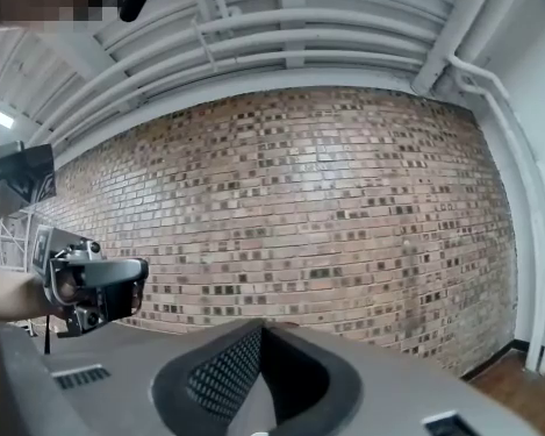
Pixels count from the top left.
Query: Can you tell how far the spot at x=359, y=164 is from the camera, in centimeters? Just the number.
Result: 98.0
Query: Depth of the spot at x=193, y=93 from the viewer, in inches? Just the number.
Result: 47.9
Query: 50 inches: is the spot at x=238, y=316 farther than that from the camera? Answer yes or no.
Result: No.
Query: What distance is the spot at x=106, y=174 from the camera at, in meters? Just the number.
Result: 1.158
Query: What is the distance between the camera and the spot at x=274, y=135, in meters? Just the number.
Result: 1.069
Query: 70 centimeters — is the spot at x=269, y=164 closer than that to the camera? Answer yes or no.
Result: No.
